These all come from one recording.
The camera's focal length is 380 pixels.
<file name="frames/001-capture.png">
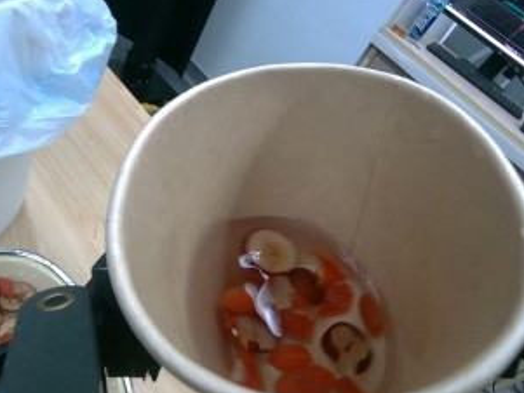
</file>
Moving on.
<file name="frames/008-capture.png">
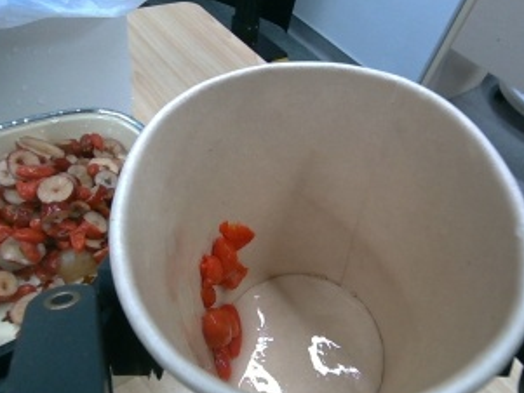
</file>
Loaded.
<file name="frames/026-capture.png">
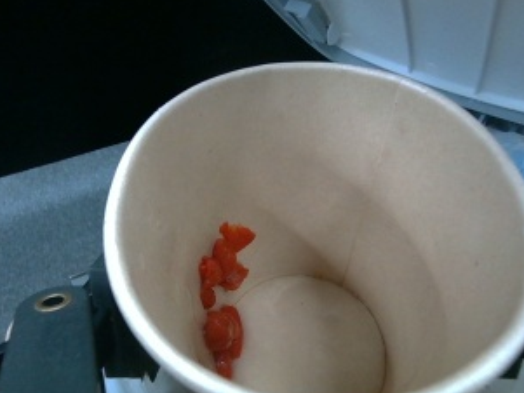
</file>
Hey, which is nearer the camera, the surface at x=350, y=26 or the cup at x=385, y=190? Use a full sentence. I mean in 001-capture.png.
In the depth comparison of the surface at x=350, y=26 and the cup at x=385, y=190, the closer one is the cup at x=385, y=190.
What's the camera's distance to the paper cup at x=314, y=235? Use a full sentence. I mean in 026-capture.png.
The z-distance from the camera to the paper cup at x=314, y=235 is 16.2 centimeters.
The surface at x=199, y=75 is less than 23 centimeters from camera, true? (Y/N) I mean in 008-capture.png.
N
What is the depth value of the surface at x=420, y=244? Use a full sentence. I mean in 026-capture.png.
The surface at x=420, y=244 sits 11.3 centimeters from the camera.
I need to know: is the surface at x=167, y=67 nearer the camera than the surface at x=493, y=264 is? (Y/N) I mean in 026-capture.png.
N
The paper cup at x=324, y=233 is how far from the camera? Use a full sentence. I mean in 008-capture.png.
By my estimate, the paper cup at x=324, y=233 is 16.1 centimeters from the camera.
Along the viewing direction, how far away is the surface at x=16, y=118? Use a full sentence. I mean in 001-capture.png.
From the lens, the surface at x=16, y=118 is about 21.0 centimeters away.
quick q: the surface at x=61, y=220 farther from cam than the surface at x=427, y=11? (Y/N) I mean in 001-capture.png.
N
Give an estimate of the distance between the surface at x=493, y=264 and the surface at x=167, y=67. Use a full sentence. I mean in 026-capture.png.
A string stretched from the surface at x=493, y=264 to the surface at x=167, y=67 would measure 114.5 centimeters.
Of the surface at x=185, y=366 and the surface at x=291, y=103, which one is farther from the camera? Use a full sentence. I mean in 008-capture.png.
Seen from the camera, of the surface at x=291, y=103 and the surface at x=185, y=366 the further one is the surface at x=291, y=103.
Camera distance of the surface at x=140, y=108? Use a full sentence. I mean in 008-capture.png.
The distance from the camera to the surface at x=140, y=108 is 45.2 centimeters.
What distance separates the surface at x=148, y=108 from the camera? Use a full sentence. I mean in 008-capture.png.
The surface at x=148, y=108 sits 45.5 centimeters from the camera.
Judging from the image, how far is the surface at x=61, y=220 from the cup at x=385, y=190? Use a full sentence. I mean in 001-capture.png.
The distance of the surface at x=61, y=220 from the cup at x=385, y=190 is about 37.3 centimeters.
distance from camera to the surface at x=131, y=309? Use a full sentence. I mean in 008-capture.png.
The camera is separated from the surface at x=131, y=309 by 6.2 centimeters.
